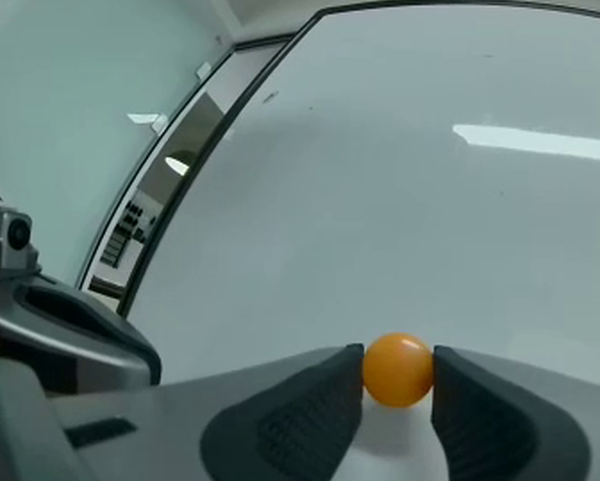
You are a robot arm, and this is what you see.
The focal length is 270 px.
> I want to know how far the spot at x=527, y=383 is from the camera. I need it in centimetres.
about 9.3 centimetres
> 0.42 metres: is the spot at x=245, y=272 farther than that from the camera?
no
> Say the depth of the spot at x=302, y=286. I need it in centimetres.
about 17.2 centimetres
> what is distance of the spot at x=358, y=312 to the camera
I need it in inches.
about 5.8 inches
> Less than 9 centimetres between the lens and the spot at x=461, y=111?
no
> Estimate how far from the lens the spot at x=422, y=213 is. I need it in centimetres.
about 14.8 centimetres
